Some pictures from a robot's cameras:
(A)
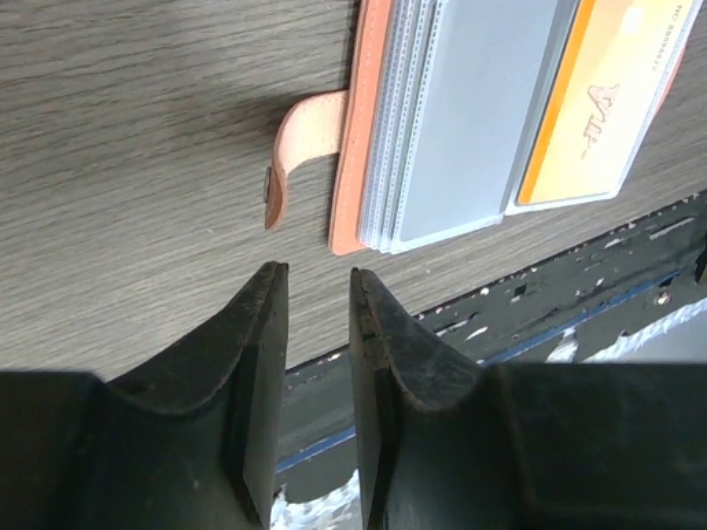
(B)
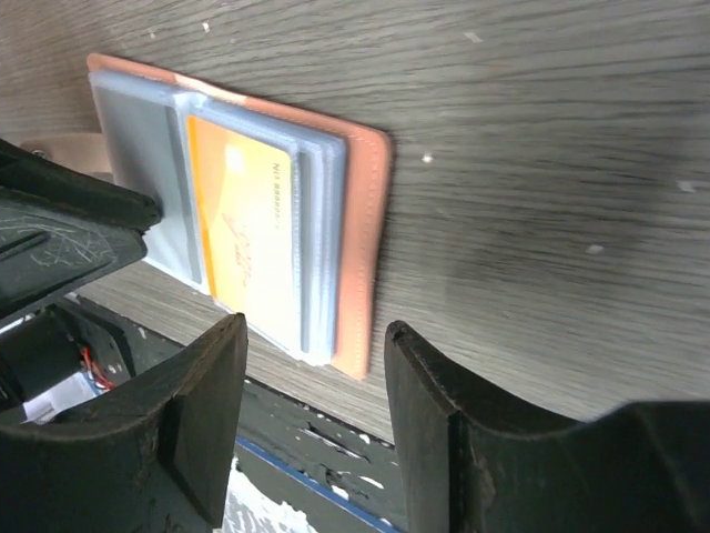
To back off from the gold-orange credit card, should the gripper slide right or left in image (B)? right
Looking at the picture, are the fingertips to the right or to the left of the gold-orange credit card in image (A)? left
